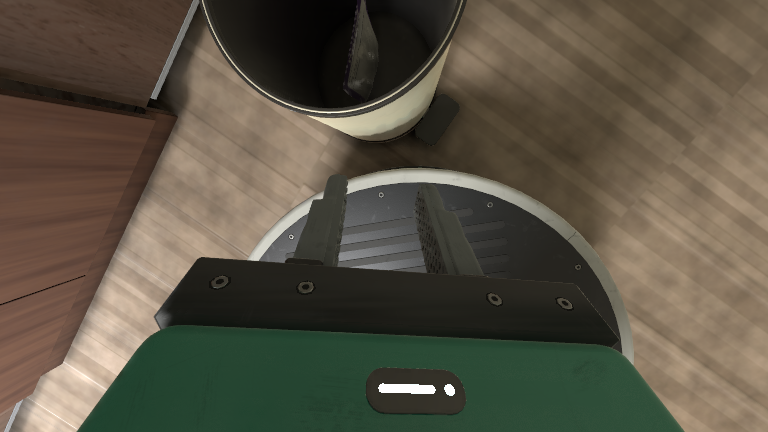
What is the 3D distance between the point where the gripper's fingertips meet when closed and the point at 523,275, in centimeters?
27.3

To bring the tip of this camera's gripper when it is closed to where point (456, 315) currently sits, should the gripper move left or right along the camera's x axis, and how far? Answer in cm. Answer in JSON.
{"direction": "right", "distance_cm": 1.9}

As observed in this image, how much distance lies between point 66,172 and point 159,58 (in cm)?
25.3

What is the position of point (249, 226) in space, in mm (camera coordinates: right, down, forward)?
(-323, 25, 667)

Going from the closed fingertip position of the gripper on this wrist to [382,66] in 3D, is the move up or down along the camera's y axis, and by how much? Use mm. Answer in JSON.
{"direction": "up", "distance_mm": 281}

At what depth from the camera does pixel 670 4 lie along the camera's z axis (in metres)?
0.505

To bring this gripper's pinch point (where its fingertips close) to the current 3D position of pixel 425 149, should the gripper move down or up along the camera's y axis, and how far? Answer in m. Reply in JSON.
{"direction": "up", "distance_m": 0.129}

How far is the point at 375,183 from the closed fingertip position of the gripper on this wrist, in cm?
18.7

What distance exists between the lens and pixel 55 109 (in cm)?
39.9

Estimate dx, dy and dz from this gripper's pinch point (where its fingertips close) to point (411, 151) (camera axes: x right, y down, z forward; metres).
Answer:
(0.061, -0.126, 0.434)

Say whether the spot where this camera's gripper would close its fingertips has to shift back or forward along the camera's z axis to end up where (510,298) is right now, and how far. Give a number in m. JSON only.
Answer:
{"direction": "back", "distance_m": 0.087}

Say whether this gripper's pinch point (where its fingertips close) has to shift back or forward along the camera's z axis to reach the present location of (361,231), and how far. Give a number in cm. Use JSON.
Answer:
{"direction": "forward", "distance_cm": 19.5}

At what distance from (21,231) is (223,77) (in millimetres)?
437

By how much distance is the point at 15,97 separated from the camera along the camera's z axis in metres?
0.355

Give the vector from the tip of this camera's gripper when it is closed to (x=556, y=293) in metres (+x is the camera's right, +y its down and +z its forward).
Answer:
(0.052, 0.036, -0.083)

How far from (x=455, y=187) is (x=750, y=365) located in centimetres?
85.5

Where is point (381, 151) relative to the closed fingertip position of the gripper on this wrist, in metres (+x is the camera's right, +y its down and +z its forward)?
(-0.004, -0.127, 0.440)

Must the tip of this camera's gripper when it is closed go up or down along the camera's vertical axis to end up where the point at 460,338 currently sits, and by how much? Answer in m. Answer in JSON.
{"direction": "down", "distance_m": 0.042}

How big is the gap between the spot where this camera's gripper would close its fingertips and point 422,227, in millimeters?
35

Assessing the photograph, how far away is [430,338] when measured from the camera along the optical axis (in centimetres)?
6.4
